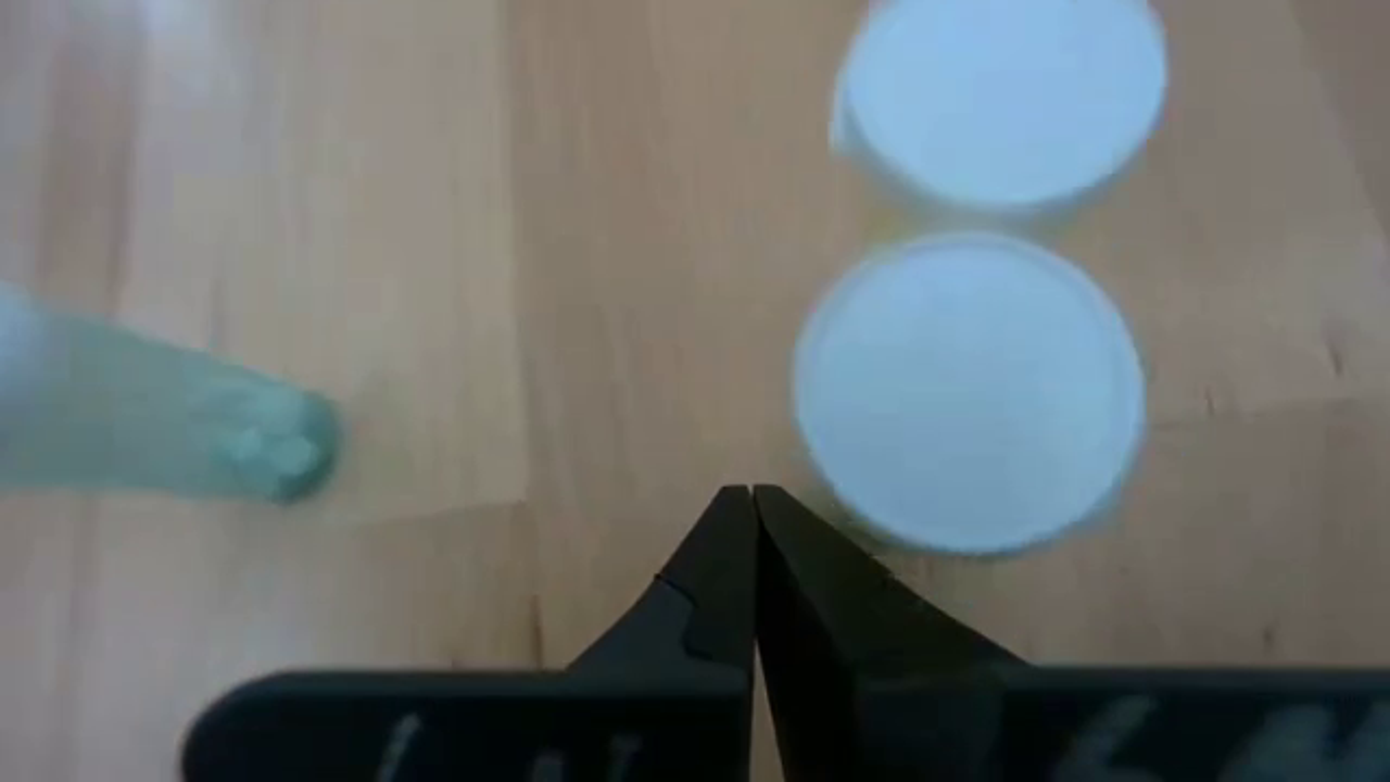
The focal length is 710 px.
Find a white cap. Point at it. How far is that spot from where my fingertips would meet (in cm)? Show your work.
Where the fingertips would meet: pixel (760, 507), depth ≈ 10.9 cm
White cap: pixel (967, 381), depth ≈ 5.6 cm
Ahead = object depth - fingertip depth = 5.6 - 10.9 = -5.3 cm
Right of the fingertips ≈ 1.2 cm
Down from the fingertips ≈ -1.9 cm
Distance = √(ahead² + right² + down²) = √((-5.3)² + 1.2² + (-1.9)²) = 5.8 cm
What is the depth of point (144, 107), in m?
0.170
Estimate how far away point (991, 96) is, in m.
0.063
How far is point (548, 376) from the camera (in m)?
0.132
